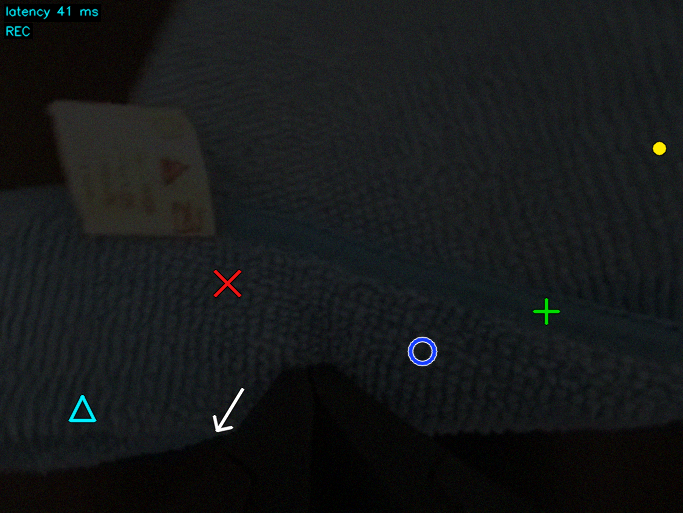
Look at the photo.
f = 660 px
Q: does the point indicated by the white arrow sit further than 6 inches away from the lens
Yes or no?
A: no
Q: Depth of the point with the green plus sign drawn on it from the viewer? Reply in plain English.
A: The point with the green plus sign drawn on it lies at roughly 3.9 inches from the camera.
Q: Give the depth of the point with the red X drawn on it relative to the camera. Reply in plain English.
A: The point with the red X drawn on it sits 3.9 inches from the camera.
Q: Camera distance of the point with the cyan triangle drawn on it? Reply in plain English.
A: The point with the cyan triangle drawn on it is at a depth of 3.8 inches.
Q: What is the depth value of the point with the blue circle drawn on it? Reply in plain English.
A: The depth of the point with the blue circle drawn on it is 3.9 inches.
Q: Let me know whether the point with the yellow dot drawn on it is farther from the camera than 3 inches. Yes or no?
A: yes
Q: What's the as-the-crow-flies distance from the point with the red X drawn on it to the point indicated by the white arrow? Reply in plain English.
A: The distance of the point with the red X drawn on it from the point indicated by the white arrow is about 0.9 inches.
